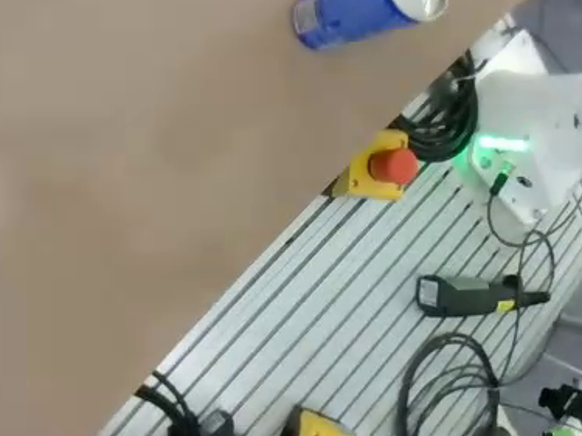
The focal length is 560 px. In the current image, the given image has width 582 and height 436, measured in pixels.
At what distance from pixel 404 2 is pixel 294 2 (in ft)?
0.419

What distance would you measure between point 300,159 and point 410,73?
0.140 meters

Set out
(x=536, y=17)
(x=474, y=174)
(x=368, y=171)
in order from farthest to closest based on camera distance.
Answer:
(x=536, y=17)
(x=474, y=174)
(x=368, y=171)

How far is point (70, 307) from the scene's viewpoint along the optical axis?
388 mm

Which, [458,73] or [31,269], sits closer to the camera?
[31,269]

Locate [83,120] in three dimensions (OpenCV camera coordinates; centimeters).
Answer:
(-14.9, -7.3, 38.1)

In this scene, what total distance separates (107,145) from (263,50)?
0.143m

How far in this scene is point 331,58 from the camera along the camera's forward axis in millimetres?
467

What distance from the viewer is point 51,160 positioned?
1.228 feet

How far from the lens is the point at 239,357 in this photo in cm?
60.3

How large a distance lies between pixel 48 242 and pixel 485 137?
550 mm

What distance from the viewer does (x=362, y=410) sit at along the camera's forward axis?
2.233 ft

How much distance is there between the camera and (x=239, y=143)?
0.439 metres

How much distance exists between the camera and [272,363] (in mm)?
621

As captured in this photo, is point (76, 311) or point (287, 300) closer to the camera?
point (76, 311)

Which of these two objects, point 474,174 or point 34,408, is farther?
point 474,174

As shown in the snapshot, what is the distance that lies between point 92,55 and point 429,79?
0.305m

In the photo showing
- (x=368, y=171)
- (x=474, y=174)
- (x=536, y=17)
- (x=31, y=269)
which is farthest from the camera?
(x=536, y=17)

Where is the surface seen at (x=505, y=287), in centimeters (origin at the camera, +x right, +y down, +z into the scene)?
(30.6, 9.5, 75.5)

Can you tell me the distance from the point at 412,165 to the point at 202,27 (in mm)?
271

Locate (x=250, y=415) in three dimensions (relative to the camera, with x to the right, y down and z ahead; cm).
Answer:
(-5.0, 22.3, 61.2)

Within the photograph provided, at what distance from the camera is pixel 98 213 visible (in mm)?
393

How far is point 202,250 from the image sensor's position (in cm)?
43.3
